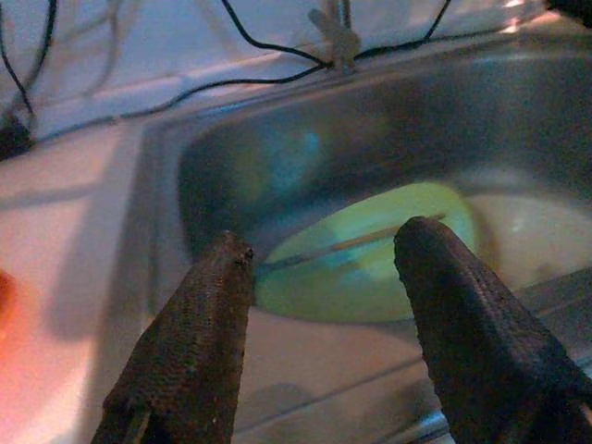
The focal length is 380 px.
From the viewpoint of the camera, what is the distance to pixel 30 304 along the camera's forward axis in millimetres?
189

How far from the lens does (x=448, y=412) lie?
7.6cm

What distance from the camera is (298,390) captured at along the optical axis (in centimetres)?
11.7

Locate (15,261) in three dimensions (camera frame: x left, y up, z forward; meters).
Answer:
(0.175, -0.023, 0.230)

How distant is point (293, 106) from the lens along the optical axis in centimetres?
44.0

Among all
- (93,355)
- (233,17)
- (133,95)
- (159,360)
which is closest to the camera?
(159,360)

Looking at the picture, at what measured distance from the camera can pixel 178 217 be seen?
245mm

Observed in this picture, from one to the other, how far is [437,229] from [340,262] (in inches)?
12.50

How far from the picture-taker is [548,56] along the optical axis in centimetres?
44.0

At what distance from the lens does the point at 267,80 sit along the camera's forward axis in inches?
19.21

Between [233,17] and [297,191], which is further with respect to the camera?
[297,191]

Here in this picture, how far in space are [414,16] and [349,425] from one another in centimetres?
56.7

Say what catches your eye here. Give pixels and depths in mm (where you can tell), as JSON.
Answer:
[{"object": "lighter round dish", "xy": [379, 268]}, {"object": "thin stick-like utensil", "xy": [347, 244], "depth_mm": 416}]

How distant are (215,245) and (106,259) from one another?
0.147 meters

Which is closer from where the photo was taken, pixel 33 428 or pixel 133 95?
pixel 33 428

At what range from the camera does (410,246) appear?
0.319 feet

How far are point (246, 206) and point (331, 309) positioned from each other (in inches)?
6.13

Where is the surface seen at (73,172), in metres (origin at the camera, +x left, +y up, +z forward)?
(0.211, 0.049, 0.350)
